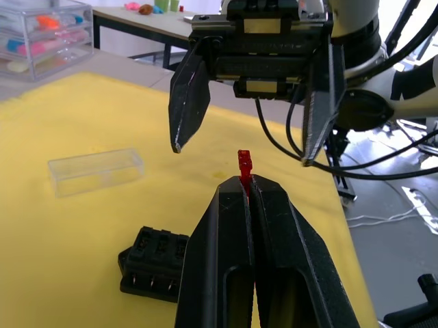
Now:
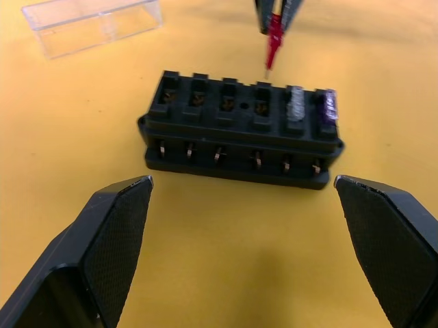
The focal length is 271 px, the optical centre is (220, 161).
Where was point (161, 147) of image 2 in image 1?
[134, 278]
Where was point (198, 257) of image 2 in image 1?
out of view
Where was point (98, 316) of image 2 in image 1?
on the gripper
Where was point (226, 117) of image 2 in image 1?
[178, 262]
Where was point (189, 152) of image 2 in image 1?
[152, 282]
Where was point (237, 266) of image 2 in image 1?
out of view
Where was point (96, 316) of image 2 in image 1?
on the gripper
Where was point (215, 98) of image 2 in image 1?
[173, 247]
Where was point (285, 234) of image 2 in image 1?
out of view
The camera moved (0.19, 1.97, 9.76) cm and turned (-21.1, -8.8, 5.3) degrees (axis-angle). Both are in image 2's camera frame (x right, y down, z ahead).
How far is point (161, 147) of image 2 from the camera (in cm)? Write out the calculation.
In image 1: (134, 278)
Lens distortion: small
Corrected for the turn = (134, 278) rotated by (21.1, 8.8, -5.3) degrees = (189, 174)
Parallax in x = 189 - 161 = 28 px
Pixels from centre = 189 - 220 = -31 px
Depth = (focal length * move right - pixels from centre * move ahead) / parallax = (271 * 0.19 - (-31) * 9.76) / 28 = (51.49 - (-302.56)) / 28 = 354.05 / 28 = 12.6 cm
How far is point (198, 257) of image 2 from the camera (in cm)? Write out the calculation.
In image 1: out of view, so can't triangulate
Depth: about 11.4 cm
